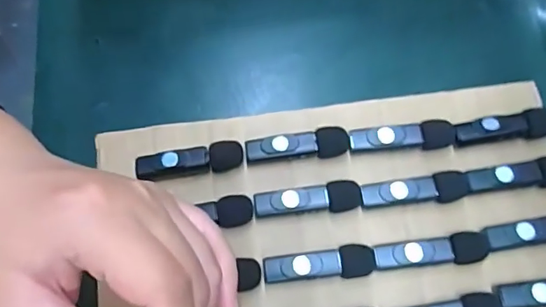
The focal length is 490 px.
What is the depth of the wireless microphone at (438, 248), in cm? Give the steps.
Edges: (375, 261), (489, 244)
Physical span parallel to the image plane ≈ 6.8 cm
Span in the image = √((489 - 375)² + (261 - 244)²) = 115 px
Depth = focal length × physical span / span in the image = 490 × 6.8 / 115 = 29.0 cm
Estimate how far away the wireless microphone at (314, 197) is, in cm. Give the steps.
Edges: (253, 206), (361, 193)
Physical span parallel to the image plane ≈ 6.6 cm
Span in the image = √((361 - 253)² + (206 - 193)²) = 109 px
Depth = focal length × physical span / span in the image = 490 × 6.6 / 109 = 29.7 cm
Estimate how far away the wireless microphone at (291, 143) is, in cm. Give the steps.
Edges: (245, 150), (349, 140)
Physical span parallel to the image plane ≈ 6.6 cm
Span in the image = √((349 - 245)² + (150 - 140)²) = 104 px
Depth = focal length × physical span / span in the image = 490 × 6.6 / 104 = 31.1 cm
